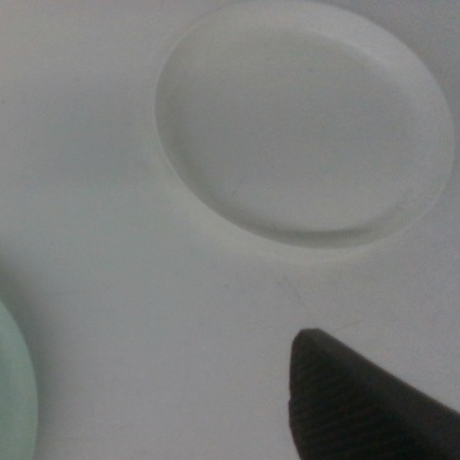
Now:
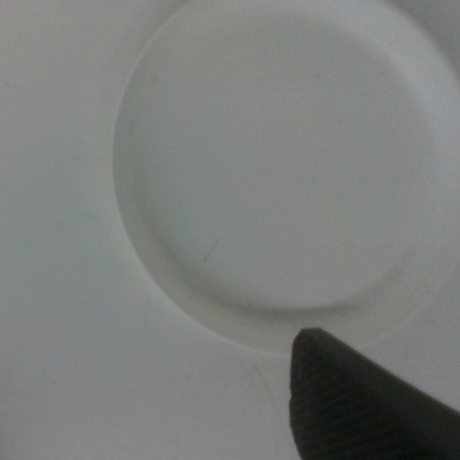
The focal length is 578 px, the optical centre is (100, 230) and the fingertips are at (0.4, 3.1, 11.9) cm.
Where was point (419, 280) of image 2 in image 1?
[414, 210]
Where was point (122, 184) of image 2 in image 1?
[163, 141]
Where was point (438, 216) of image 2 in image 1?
[424, 165]
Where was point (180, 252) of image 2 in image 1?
[213, 189]
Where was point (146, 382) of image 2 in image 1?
[190, 288]
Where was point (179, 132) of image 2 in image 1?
[205, 106]
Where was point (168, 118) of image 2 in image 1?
[195, 97]
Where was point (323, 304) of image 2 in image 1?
[335, 228]
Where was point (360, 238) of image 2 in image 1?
[359, 180]
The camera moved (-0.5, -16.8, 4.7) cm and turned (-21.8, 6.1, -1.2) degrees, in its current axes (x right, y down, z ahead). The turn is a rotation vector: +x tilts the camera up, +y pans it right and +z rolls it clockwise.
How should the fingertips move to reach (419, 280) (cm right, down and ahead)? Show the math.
Same point in image 1: (414, 210)
Lens distortion: small
With the camera's turn undone = (414, 210) rotated by (21.8, -6.1, 1.2) degrees = (364, -11)
Parallax in y = -11 - 280 = -291 px
Pixels from centre = -11 - 230 = -241 px
Depth = (focal length * move down - pixels from centre * move ahead) / parallax = (578 * (-16.8) - (-241) * 4.7) / (-291) = (-9710.4 - (-1132.7)) / (-291) = -8577.7 / (-291) = 29.5 cm
Right of the camera = (x - centre x) * depth / focal length = (419 - 100) * 29.5 / 578 = 16.3 cm
Down from the camera = (y - centre y) * depth / focal length = (280 - 230) * 29.5 / 578 = 2.6 cm
From the fingertips = (right, down, depth) - fingertips = (16.3, 2.6, 29.5) - (0.4, 3.1, 11.9) = (15.9, -0.5, 17.6) cm
Would closing now pinch that exact spot? no
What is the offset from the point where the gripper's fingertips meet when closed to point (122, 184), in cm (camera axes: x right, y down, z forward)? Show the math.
Same point in image 1: (163, 141)
Lens distortion: small
With the camera's turn undone = (163, 141) rotated by (21.8, -6.1, 1.2) degrees = (110, -109)
Parallax in y = -109 - 184 = -293 px
Pixels from centre = -109 - 230 = -339 px
Depth = (focal length * move down - pixels from centre * move ahead) / parallax = (578 * (-16.8) - (-339) * 4.7) / (-293) = (-9710.4 - (-1593.3)) / (-293) = -8117.1 / (-293) = 27.7 cm
Right of the camera = (x - centre x) * depth / focal length = (122 - 100) * 27.7 / 578 = 1.1 cm
Down from the camera = (y - centre y) * depth / focal length = (184 - 230) * 27.7 / 578 = -2.2 cm
From the fingertips = (right, down, depth) - fingertips = (1.1, -2.2, 27.7) - (0.4, 3.1, 11.9) = (0.7, -5.3, 15.8) cm
Would closing now pinch that exact spot? no
